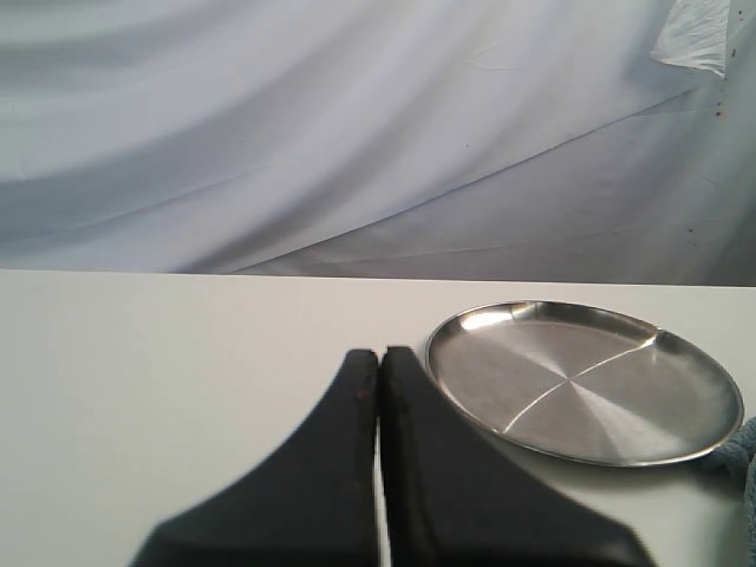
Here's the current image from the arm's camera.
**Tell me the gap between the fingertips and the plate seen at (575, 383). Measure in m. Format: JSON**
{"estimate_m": 0.401}

